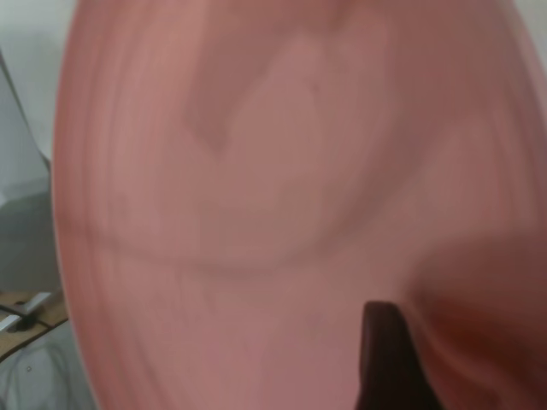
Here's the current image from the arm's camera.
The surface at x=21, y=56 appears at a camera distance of 43.4cm.
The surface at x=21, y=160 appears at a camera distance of 41.2cm.
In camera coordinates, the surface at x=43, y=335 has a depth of 74.6cm.
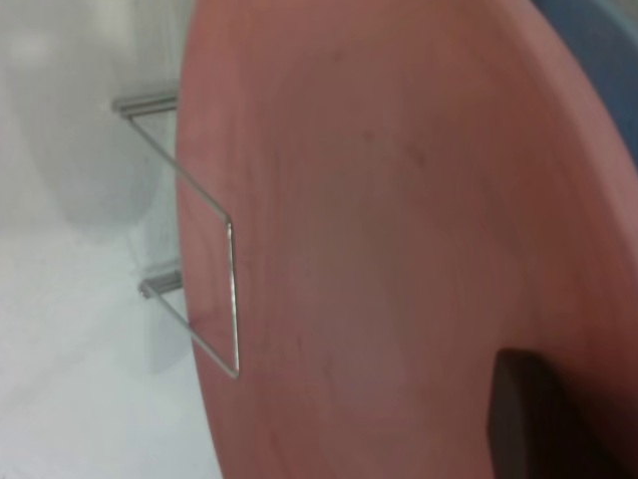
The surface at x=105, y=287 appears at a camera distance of 28.3cm.
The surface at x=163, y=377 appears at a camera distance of 31.6cm.
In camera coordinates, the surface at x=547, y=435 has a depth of 9.3cm.
